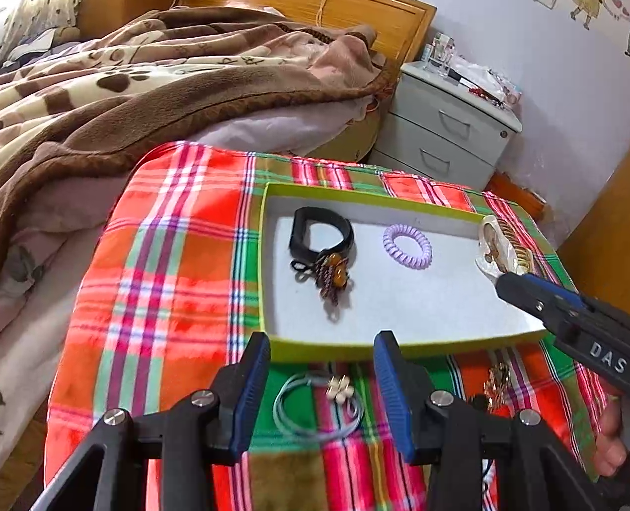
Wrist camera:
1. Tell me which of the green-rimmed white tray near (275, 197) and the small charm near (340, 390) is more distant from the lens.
It would be the green-rimmed white tray.
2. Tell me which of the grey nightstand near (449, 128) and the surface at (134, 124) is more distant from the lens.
It would be the grey nightstand near (449, 128).
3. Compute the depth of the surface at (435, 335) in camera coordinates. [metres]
Estimated at 0.224 m.
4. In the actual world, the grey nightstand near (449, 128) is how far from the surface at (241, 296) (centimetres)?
Around 83.9 cm, point to point.
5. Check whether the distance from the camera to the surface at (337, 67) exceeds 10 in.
Yep
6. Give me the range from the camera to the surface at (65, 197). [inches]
The camera is 10.6 in from the surface at (65, 197).
